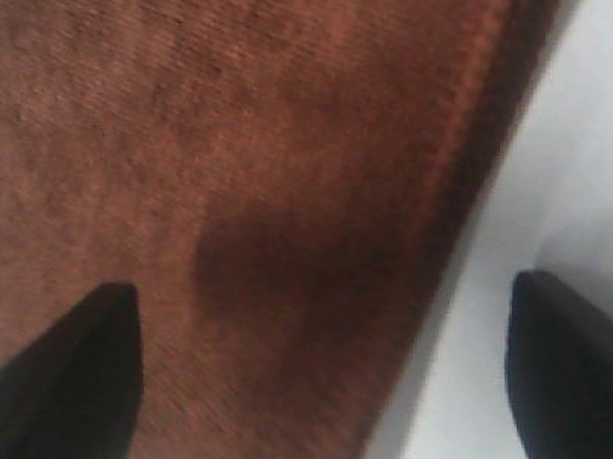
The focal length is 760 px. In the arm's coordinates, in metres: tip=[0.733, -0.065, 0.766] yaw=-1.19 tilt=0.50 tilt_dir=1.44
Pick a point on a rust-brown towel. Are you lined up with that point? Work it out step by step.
Rust-brown towel: pixel (197, 51)
Where the gripper would land: (326, 335)
Error right in the picture ≈ -0.023 m
Error up in the picture ≈ 0.044 m
Picture right, in the arm's axes = (cos(yaw), sin(yaw)) = (cos(-1.19), sin(-1.19)) = (0.372, -0.928)
Picture up, in the arm's axes = (-sin(yaw), cos(yaw)) = (0.928, 0.372)
Move = error right · picture right + error up · picture up = -0.023 · (0.372, -0.928) + 0.044 · (0.928, 0.372) = (0.032, 0.038) m
New position = tip + move = (0.733, -0.065) + (0.032, 0.038) = (0.765, -0.027) m
Distance to move = √(0.032² + 0.038²) = 0.050 m
Lined up (within 0.02 m)? 0.050 ≥ 0.02, so no
